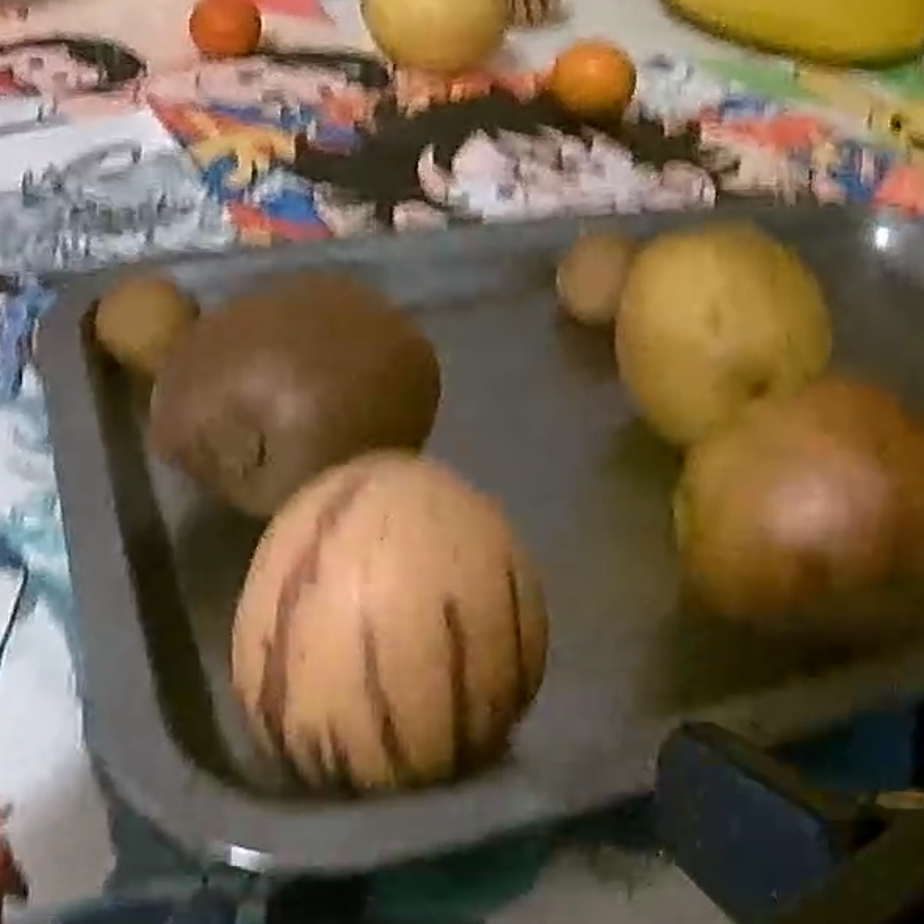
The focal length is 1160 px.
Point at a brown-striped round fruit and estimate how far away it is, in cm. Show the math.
Location: (392, 638)
Edges: (389, 453), (389, 790)
Size in pixels = 790 - 453 = 337 px
Actual size ≈ 5.3 cm
Distance from the camera = focal length * actual size / size in pixels = 1160 * 5.3 / 337 = 18.2 cm
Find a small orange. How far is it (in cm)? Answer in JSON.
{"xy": [226, 24], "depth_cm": 50.7}
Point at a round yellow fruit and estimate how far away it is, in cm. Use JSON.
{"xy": [722, 320], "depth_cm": 24.2}
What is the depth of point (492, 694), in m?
0.175
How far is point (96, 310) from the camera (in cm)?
30.3
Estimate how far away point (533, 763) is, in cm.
18.1
